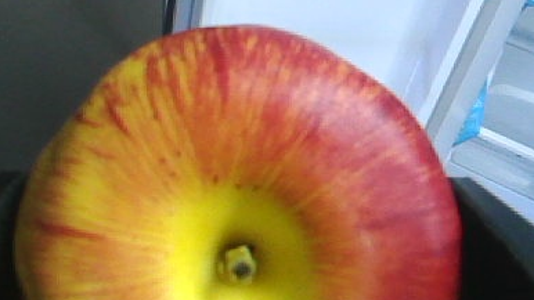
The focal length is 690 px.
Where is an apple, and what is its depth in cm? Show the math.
Position in the image: (238, 219)
Edge pixels: (18, 216), (457, 216)
Span in the image = 457 - 18 = 439 px
Physical span ≈ 6.1 cm
Distance from the camera = focal length * physical span / span in the image = 690 * 6.1 / 439 = 9.6 cm
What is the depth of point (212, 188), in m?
0.095
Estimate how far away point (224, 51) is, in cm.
10.0
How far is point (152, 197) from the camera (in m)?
0.093
